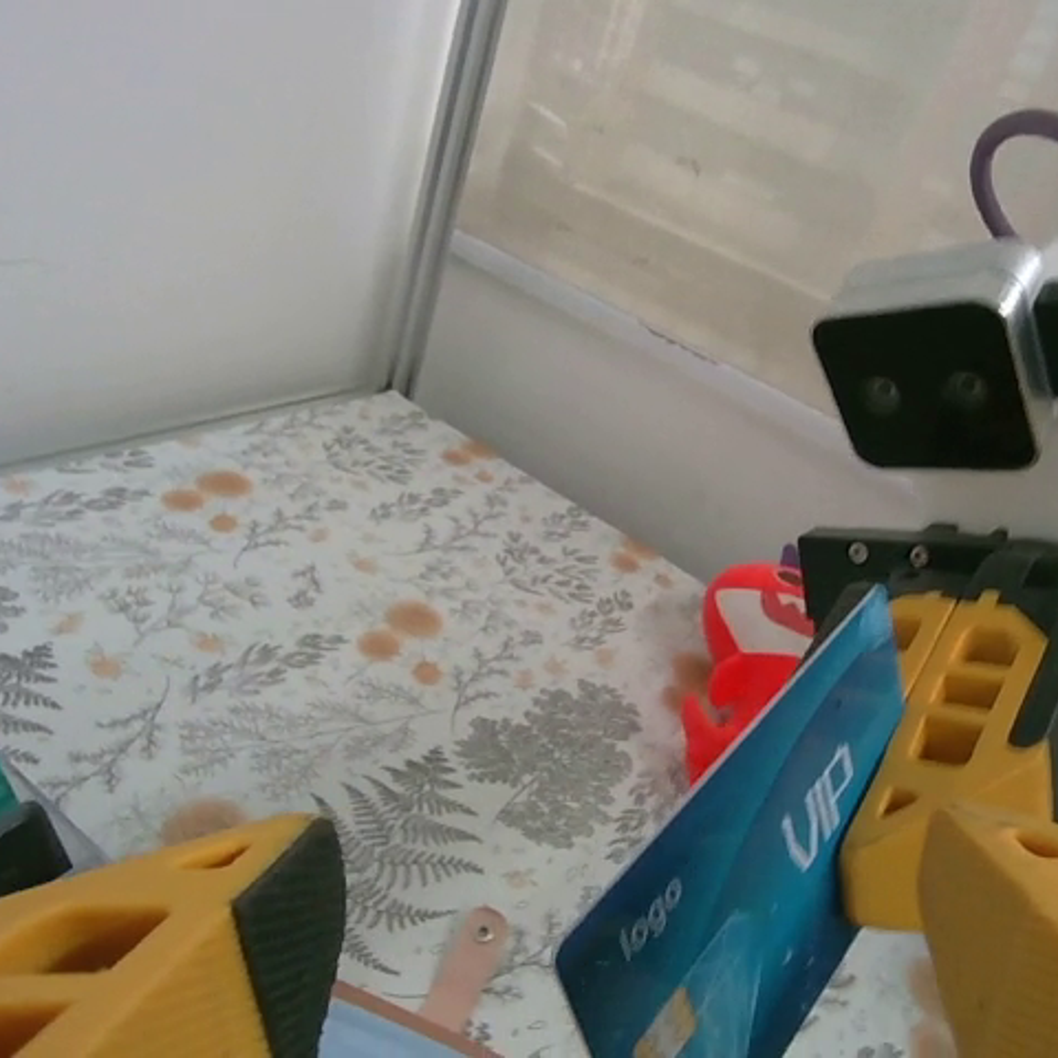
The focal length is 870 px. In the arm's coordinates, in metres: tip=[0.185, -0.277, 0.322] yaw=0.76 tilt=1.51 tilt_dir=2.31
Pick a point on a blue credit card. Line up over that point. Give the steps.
Blue credit card: at (704, 957)
Going straight down, the gripper lands at: (576, 960)
Error right in the image: about 0.020 m
Error up in the image: about 0.010 m
Image right, in the arm's axes = (cos(yaw), sin(yaw)) = (cos(0.76), sin(0.76)) = (0.725, 0.689)
Image up, in the arm's axes = (-sin(yaw), cos(yaw)) = (-0.689, 0.725)
Move = error right * image right + error up * image up = 0.020 * (0.725, 0.689) + 0.010 * (-0.689, 0.725) = (0.008, 0.021) m
New position = tip + move = (0.185, -0.277) + (0.008, 0.021) = (0.193, -0.256) m
Distance to move = sqrt(0.008^2 + 0.021^2) = 0.022 m
Lined up already (within 0.02 m)? 0.022 >= 0.02, so no
